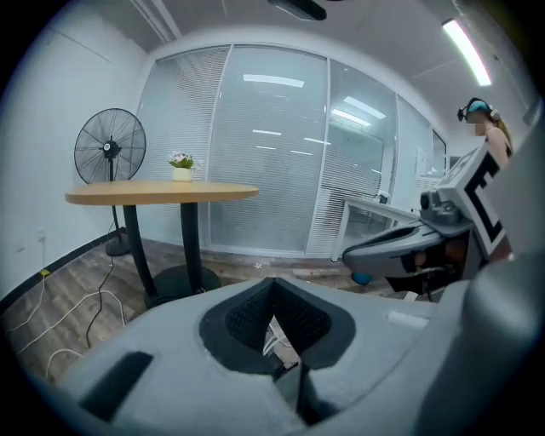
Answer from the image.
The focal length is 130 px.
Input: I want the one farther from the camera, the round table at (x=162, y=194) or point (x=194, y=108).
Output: point (x=194, y=108)
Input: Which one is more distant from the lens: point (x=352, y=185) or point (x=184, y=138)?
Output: point (x=352, y=185)
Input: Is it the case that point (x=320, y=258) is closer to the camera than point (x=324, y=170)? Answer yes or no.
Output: no
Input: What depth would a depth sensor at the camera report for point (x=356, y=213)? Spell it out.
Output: one hundred thirty-three centimetres
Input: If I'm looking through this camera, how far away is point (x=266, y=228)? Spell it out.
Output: one hundred thirty-three centimetres
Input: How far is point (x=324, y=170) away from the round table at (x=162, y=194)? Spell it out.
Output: one hundred thirty-one centimetres
